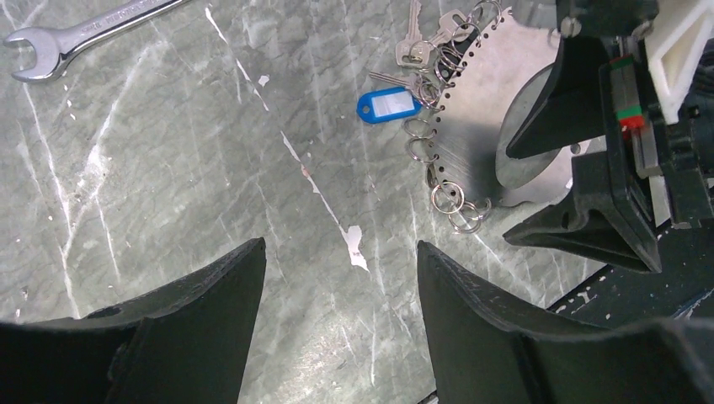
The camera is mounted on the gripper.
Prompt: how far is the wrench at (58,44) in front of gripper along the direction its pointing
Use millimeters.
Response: It's 146mm.

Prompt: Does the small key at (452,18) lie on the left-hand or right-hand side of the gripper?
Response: Right, no doubt.

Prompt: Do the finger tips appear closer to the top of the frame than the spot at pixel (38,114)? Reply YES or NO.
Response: NO.

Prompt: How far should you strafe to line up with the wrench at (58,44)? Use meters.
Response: 0.189m left or so.

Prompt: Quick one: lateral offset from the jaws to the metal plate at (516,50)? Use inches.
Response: I'd say 5.1in right.

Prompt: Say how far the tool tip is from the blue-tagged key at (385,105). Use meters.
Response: The fingertips are 0.147m from the blue-tagged key at (385,105).

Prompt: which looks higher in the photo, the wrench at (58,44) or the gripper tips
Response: The wrench at (58,44) is higher in the photo.

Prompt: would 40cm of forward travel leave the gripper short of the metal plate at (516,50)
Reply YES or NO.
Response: NO

